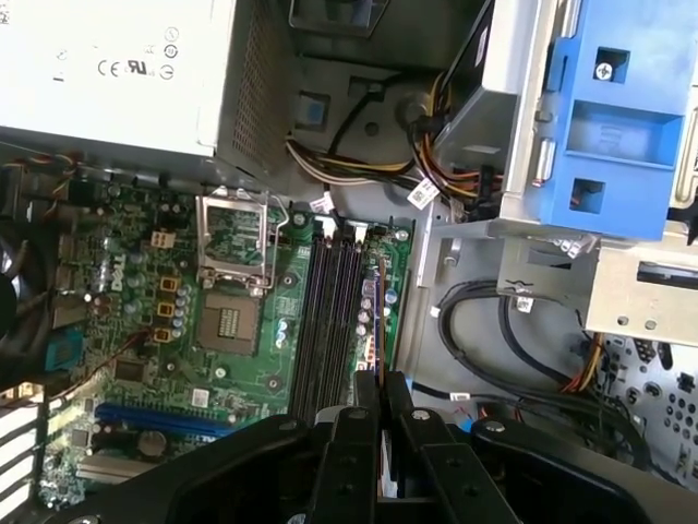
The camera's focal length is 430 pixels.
checking depth order, the spot at (145, 316) or the spot at (333, 20) nearer the camera? -> the spot at (333, 20)
Camera distance of the spot at (241, 352)? -> roughly 30.4 cm
Tell me the distance between the spot at (241, 352) and the spot at (145, 316). -> roughly 7.4 cm
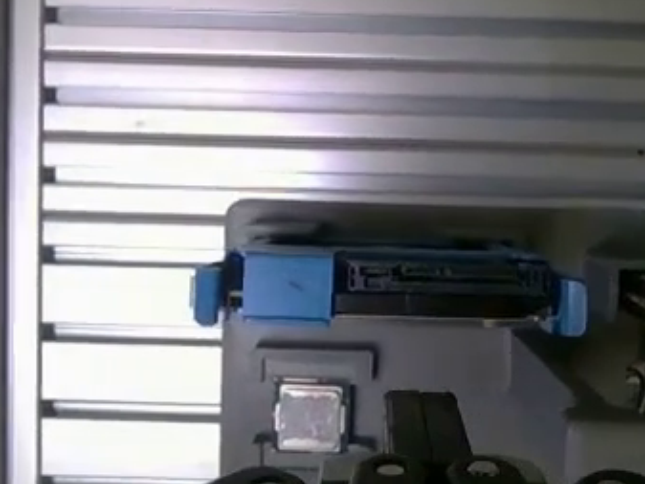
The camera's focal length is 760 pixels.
checking depth order, the spot at (640, 440) or the spot at (584, 339) nearer the camera? -> the spot at (640, 440)
Camera distance of the spot at (295, 287)? -> roughly 22.3 cm
Tell me the distance between the spot at (295, 287) and the spot at (640, 440). -> roughly 12.0 cm
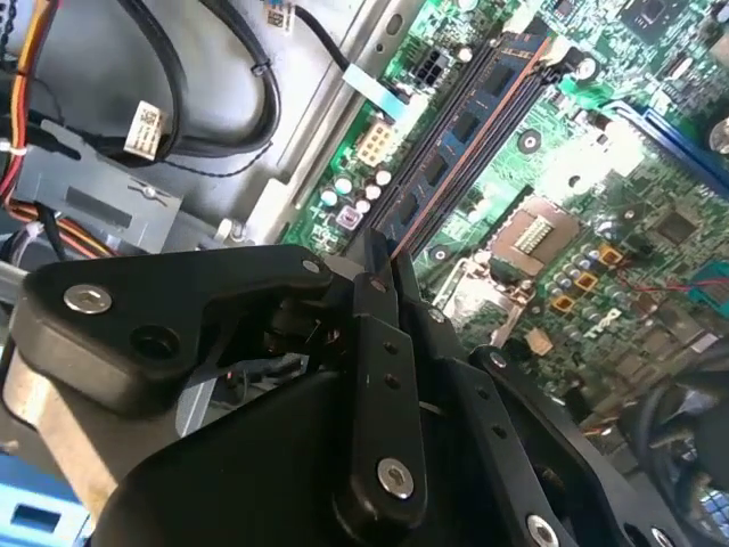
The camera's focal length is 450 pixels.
checking depth order, the spot at (81, 446) or the spot at (703, 245) nearer the camera? -> the spot at (81, 446)
Camera distance of the spot at (333, 50)? -> roughly 19.4 cm
Tell me the distance between the spot at (703, 245) and the spot at (619, 87). -> roughly 11.4 cm
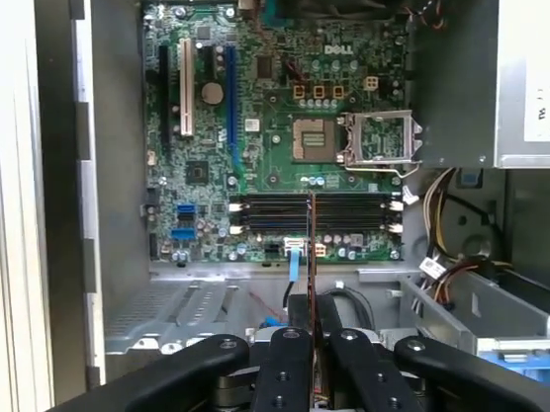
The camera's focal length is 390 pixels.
checking depth order, the spot at (156, 385) or the spot at (224, 164) nearer the camera? -> the spot at (156, 385)
Camera distance of the spot at (496, 24)? -> roughly 22.5 cm
Tell me the distance between the spot at (45, 316) and the spot at (355, 129). -> roughly 36.6 cm
